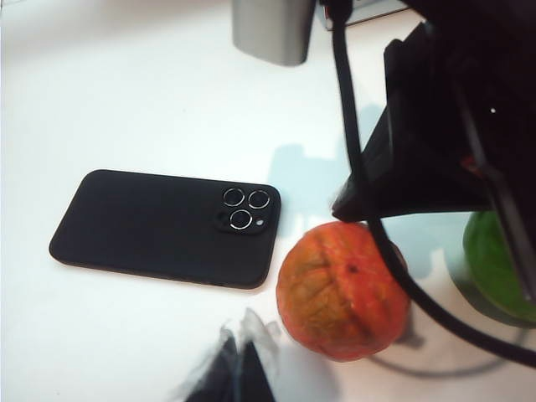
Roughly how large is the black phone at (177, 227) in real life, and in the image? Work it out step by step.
Real span ≈ 16.3 cm
Opposite edges: (65, 213), (274, 239)
Apparent span = √((274 - 65)² + (239 - 213)²) = 211 px
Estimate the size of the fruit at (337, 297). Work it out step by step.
Real span ≈ 6.5 cm
Opposite edges: (303, 238), (371, 353)
Apparent span = √((371 - 303)² + (353 - 238)²) = 134 px
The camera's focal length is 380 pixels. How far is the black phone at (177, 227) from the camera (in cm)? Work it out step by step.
Distance = focal length × real span / apparent span = 380 × 16.3 / 211 = 29.4 cm
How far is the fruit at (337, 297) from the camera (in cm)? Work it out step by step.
Distance = focal length × real span / apparent span = 380 × 6.5 / 134 = 18.4 cm
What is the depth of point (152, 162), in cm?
32.3
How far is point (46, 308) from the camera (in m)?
0.266
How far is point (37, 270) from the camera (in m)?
0.282
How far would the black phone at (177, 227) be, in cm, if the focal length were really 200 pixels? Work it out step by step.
Distance = focal length × real span / apparent span = 200 × 16.3 / 211 = 15.5 cm
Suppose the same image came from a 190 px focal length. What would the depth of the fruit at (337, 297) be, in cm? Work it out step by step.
Distance = focal length × real span / apparent span = 190 × 6.5 / 134 = 9.2 cm
